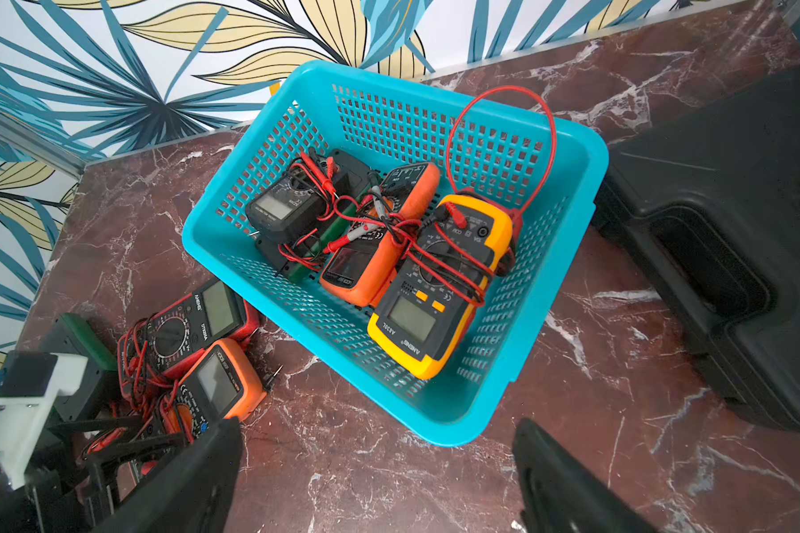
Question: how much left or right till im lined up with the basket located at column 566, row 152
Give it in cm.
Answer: right 16.6 cm

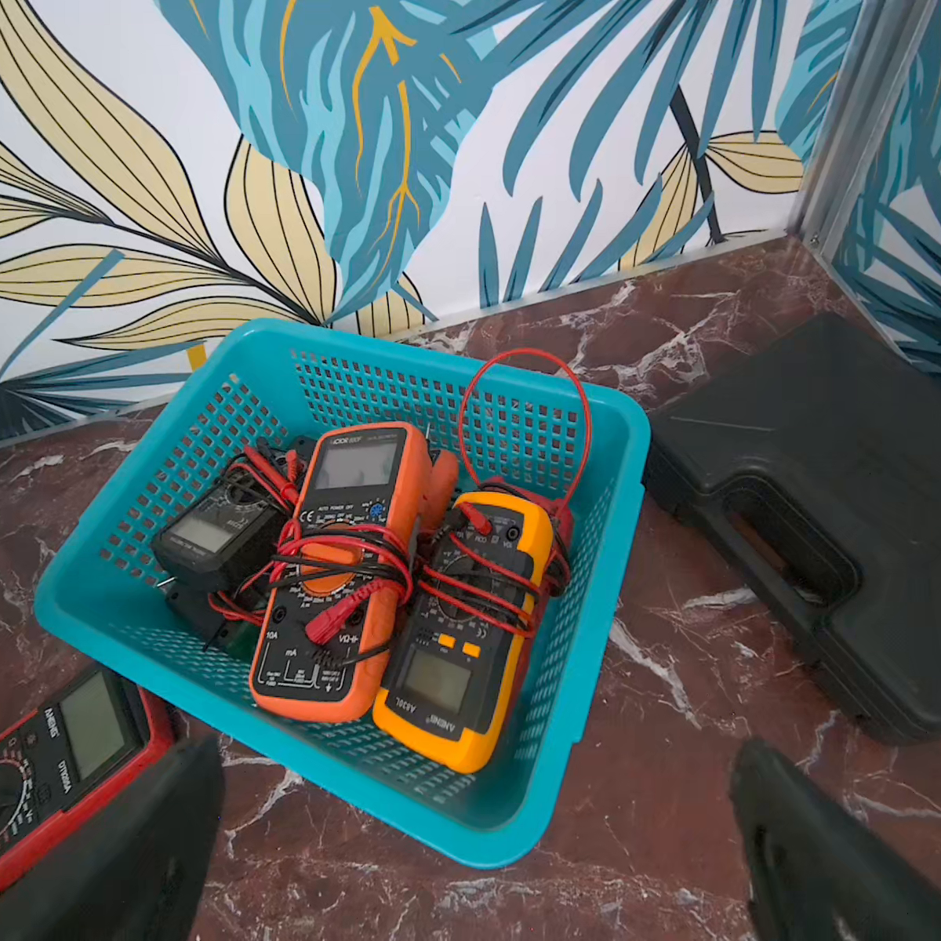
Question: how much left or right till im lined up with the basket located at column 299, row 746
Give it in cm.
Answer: left 8.8 cm

